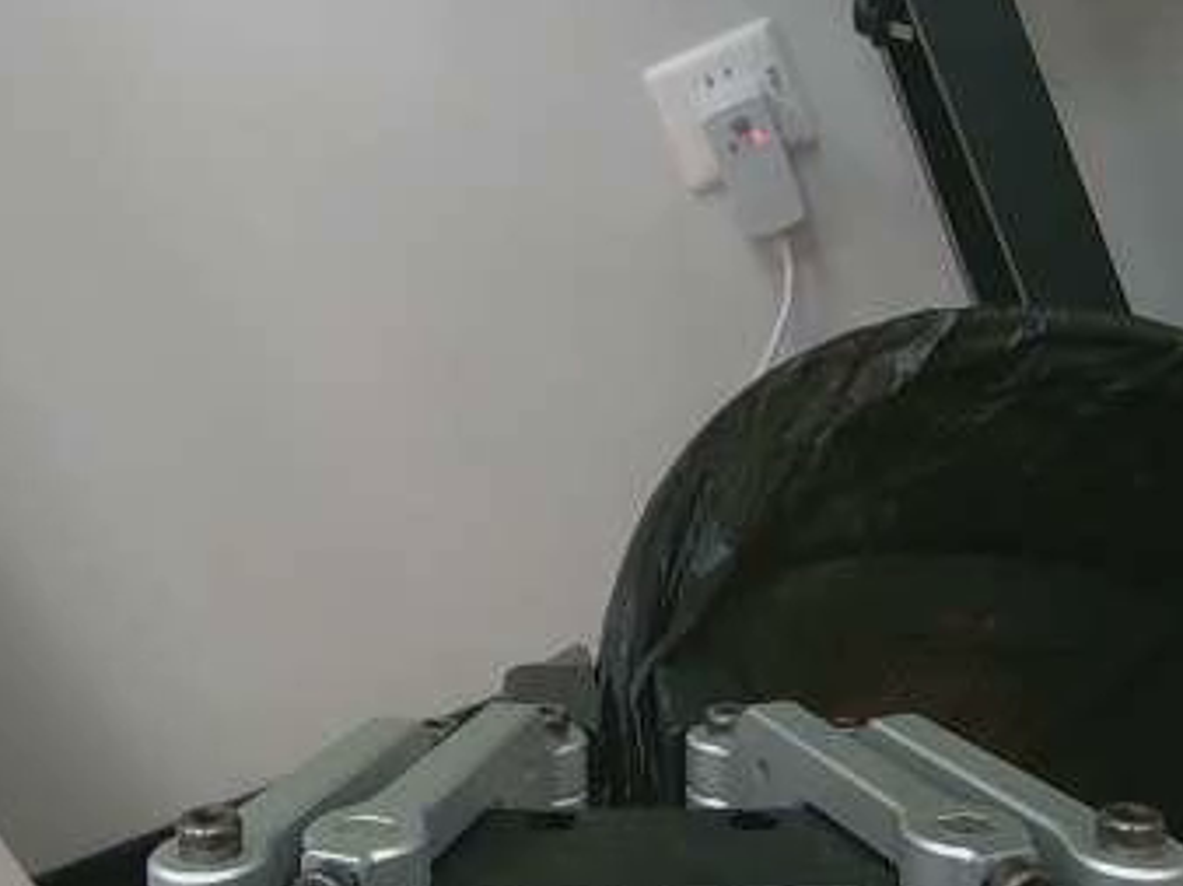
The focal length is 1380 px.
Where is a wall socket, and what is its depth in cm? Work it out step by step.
Position in the image: (712, 75)
Edge pixels: (667, 133), (792, 78)
Size in pixels = √((792 − 667)² + (133 − 78)²) = 137 px
Real size ≈ 8.4 cm
Distance = focal length × real size ÷ size in pixels = 1380 × 8.4 ÷ 137 = 84.6 cm
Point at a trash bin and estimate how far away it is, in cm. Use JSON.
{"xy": [1181, 572], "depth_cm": 31.7}
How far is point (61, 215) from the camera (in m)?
0.890
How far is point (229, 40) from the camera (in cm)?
85.1
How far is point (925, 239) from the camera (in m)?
0.897
